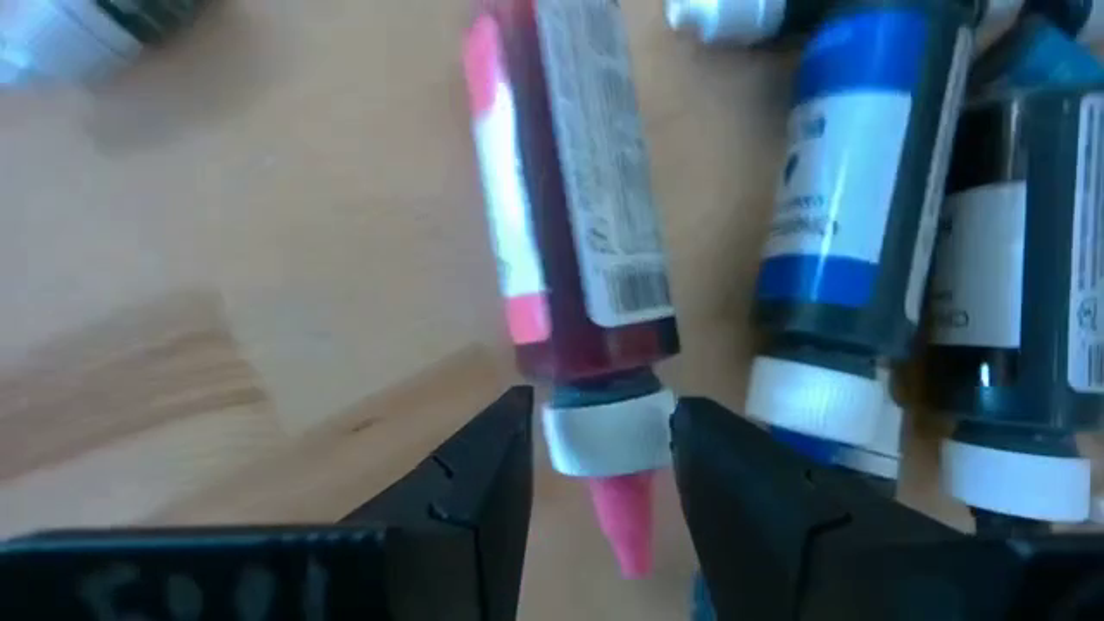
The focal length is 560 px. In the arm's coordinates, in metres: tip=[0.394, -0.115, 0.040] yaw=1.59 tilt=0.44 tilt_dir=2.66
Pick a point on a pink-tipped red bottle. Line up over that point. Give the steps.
Pink-tipped red bottle: pixel (583, 283)
Spot straight below the gripper: (608, 413)
Offset right in the image ≈ -0.007 m
Offset up in the image ≈ 0.024 m
Image right, in the arm's axes = (cos(yaw), sin(yaw)) = (cos(1.59), sin(1.59)) = (-0.019, 1.000)
Image up, in the arm's axes = (-sin(yaw), cos(yaw)) = (-1.000, -0.019)
Move = offset right × image right + offset up × image up = -0.007 × (-0.019, 1.000) + 0.024 × (-1.000, -0.019) = (-0.024, -0.007) m
Target = tip + move = (0.394, -0.115) + (-0.024, -0.007) = (0.370, -0.122) m
Distance to move = √((-0.024)² + (-0.007)²) = 0.025 m
Lined up already (within 0.02 m)? 0.025 ≥ 0.02, so no
